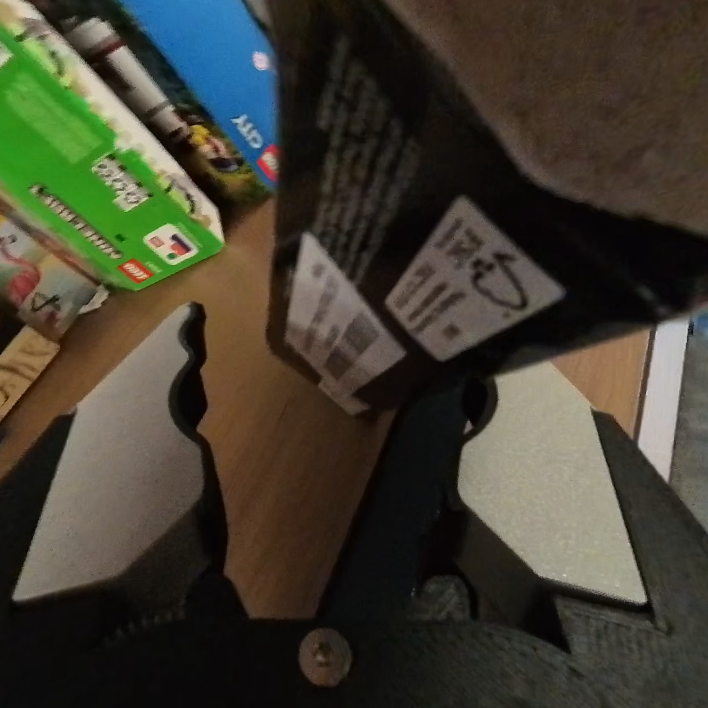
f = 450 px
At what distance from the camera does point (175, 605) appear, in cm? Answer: 7.1 cm
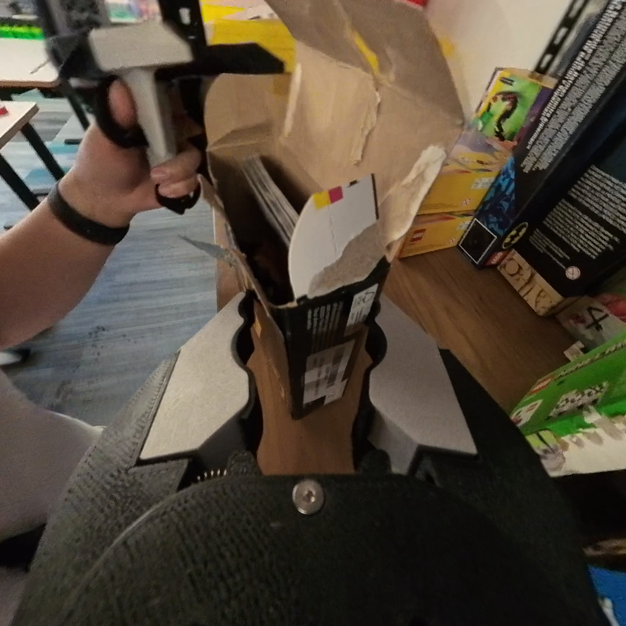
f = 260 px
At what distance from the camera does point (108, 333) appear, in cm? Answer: 154.3 cm
